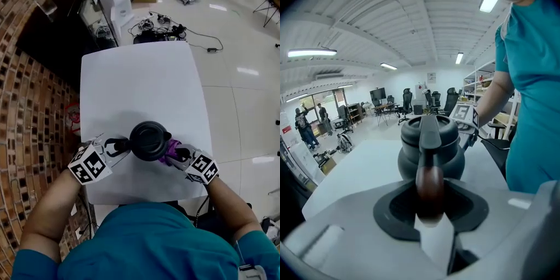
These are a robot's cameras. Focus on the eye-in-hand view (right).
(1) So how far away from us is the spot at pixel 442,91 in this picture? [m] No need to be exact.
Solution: 3.85 m
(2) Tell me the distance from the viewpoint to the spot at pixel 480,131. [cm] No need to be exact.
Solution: 209 cm
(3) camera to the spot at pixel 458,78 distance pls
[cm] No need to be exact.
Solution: 339 cm
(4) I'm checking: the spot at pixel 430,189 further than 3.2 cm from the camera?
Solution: yes
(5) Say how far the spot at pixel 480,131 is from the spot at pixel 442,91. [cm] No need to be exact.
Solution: 295 cm
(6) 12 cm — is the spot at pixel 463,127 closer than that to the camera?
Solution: no
